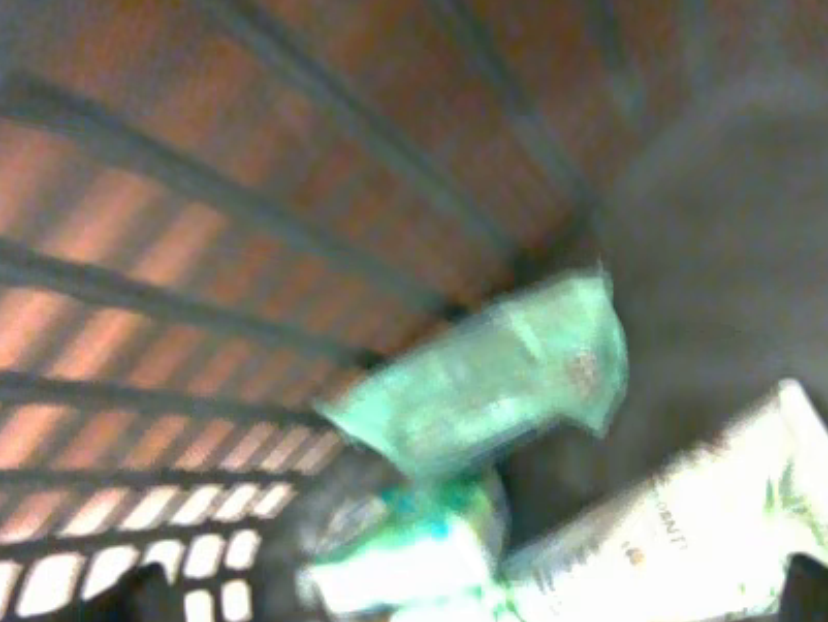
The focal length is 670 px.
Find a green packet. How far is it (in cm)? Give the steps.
Location: (525, 368)
Edges: (336, 423), (624, 343)
Size in the image = √((624 - 336)² + (423 - 343)²) = 299 px
Real size ≈ 12.2 cm
Distance = focal length · real size / size in the image = 670 · 12.2 / 299 = 27.3 cm
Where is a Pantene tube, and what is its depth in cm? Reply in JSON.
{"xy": [672, 561], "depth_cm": 26.0}
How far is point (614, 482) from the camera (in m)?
0.28
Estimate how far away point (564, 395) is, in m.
0.26
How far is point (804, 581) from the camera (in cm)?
8.7
